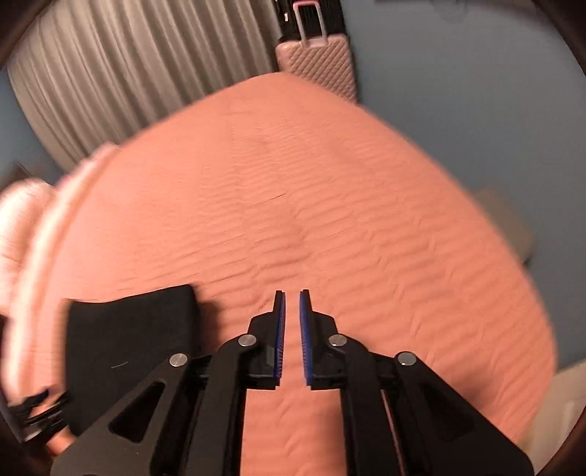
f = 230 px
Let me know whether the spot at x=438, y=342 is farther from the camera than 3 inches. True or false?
True.

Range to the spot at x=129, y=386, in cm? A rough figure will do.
16 centimetres.

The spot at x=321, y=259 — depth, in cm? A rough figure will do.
22 centimetres.

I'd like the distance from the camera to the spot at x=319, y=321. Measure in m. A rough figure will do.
0.09 metres.

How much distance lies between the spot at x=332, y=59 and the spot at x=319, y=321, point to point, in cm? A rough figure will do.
131 centimetres.

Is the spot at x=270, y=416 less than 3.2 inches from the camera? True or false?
False.

